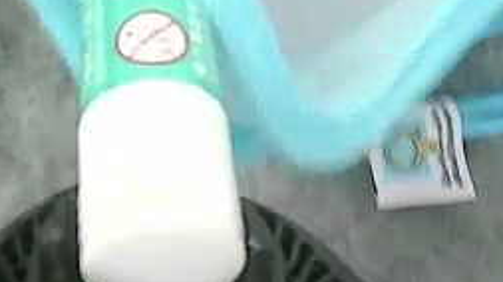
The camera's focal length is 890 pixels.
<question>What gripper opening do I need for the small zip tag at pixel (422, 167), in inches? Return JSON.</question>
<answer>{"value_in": 1.1}</answer>
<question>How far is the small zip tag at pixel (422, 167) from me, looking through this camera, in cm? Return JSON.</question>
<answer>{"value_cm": 26.1}</answer>
